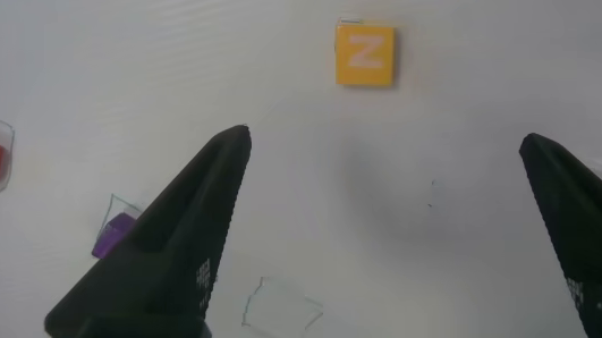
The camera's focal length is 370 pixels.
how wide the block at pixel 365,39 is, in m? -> 0.029
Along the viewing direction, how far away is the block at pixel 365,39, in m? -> 0.183
